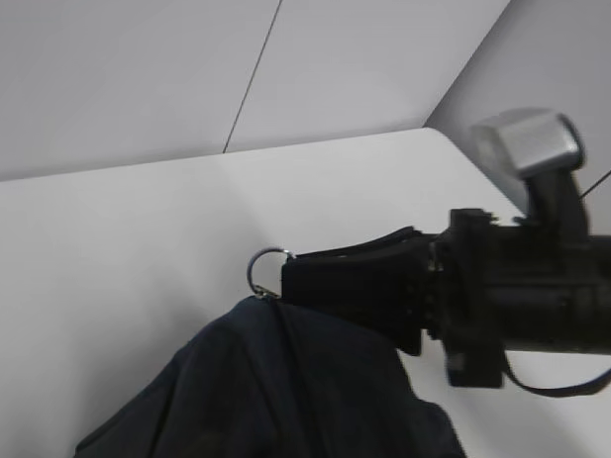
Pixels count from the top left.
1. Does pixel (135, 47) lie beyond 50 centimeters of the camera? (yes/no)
No.
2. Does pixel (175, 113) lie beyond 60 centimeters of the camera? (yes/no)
No.
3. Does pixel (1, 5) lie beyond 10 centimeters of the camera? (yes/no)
Yes.
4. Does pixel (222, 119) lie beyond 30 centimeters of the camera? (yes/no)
Yes.
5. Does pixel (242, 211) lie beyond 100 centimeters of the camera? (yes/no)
No.
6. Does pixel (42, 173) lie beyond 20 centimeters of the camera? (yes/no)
Yes.
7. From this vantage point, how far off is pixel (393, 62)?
55.8 centimeters, roughly.
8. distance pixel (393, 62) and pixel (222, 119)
22.3 centimeters or so.
